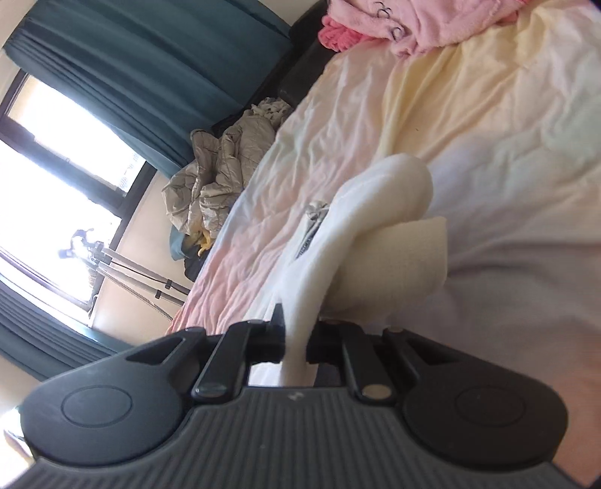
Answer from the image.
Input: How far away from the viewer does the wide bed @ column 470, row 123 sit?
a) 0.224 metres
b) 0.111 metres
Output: a) 0.224 metres
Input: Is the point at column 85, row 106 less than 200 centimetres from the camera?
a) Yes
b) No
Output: a) Yes
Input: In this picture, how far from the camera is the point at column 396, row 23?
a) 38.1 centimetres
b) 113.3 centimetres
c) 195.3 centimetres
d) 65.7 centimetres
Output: a) 38.1 centimetres
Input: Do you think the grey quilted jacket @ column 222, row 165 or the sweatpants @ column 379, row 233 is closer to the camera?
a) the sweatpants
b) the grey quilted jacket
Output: a) the sweatpants
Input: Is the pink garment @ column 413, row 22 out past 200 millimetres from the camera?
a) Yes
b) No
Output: a) Yes
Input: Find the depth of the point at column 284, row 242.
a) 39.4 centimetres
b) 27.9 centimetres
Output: a) 39.4 centimetres
